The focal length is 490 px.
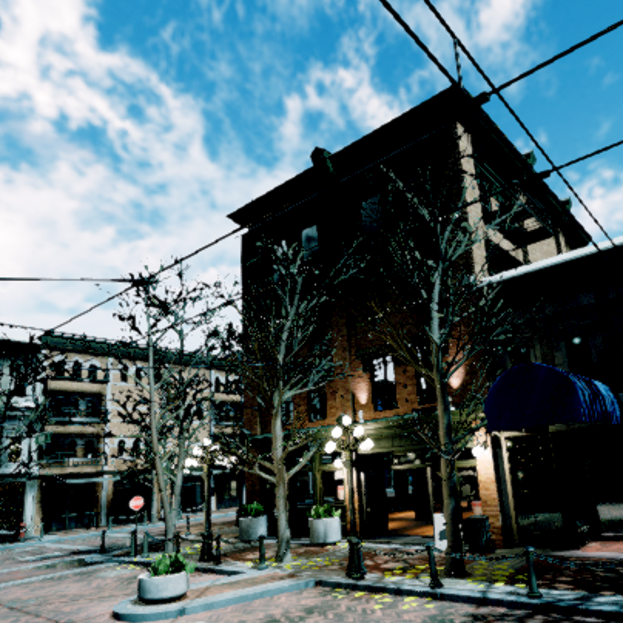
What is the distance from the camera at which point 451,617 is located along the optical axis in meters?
7.68

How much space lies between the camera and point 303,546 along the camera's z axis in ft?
52.8

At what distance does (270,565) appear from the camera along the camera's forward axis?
1317 cm

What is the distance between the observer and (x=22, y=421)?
28.4m

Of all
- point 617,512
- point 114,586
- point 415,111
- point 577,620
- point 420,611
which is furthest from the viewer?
point 415,111

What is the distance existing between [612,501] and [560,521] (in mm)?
1848

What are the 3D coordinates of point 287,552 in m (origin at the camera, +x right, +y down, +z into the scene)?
(-0.60, 6.80, 13.46)

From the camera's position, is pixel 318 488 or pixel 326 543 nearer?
pixel 326 543

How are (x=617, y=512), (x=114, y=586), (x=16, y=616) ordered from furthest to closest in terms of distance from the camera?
(x=114, y=586) > (x=617, y=512) > (x=16, y=616)

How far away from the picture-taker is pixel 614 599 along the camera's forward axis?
722cm

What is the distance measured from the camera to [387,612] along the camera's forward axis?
8320mm

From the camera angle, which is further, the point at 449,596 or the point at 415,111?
the point at 415,111

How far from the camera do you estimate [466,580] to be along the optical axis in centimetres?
937

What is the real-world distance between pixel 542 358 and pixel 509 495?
3903mm

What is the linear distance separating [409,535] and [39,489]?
24.4 meters

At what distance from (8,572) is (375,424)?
13189 millimetres

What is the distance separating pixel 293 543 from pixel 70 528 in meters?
20.5

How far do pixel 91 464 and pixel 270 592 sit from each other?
24.6m

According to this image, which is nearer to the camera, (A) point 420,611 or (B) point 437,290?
(A) point 420,611

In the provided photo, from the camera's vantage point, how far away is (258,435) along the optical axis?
65.3 ft

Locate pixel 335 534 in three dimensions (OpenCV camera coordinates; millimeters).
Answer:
(857, 7368, 15653)

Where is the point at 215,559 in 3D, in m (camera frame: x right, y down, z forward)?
(-2.70, 7.21, 14.14)

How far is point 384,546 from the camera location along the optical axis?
14425mm
